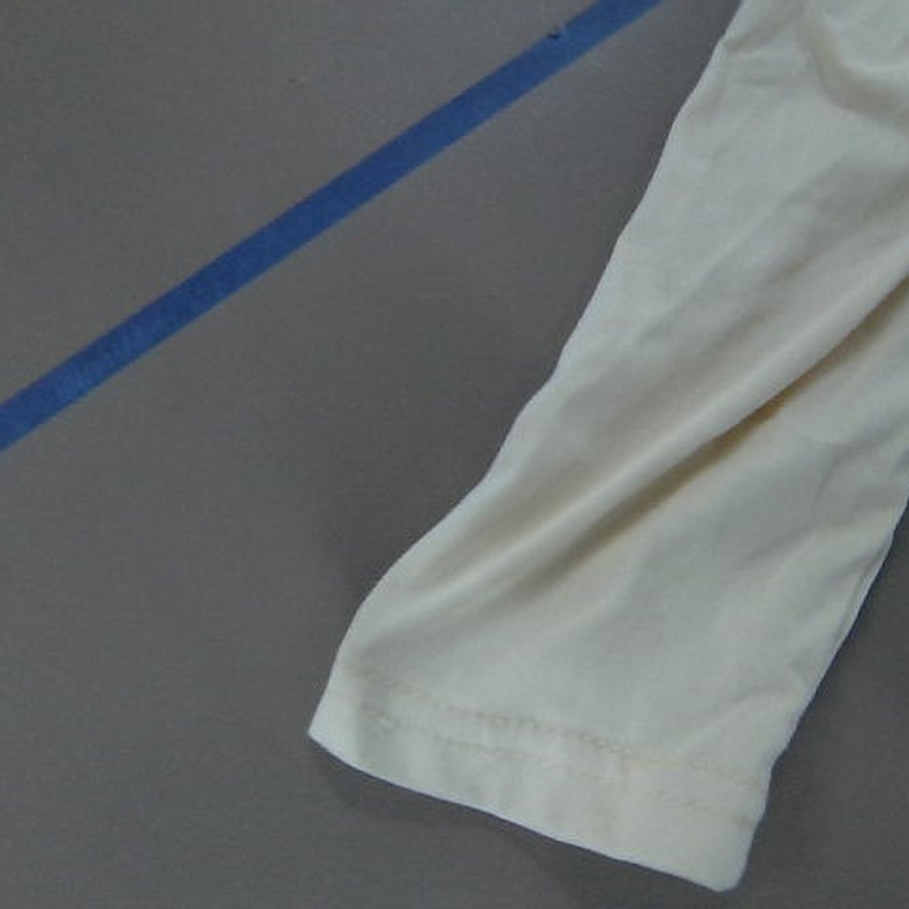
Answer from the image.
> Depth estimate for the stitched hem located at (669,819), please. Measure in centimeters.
18.0 centimeters.
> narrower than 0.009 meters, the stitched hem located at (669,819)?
No.
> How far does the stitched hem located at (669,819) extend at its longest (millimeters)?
92 millimeters.
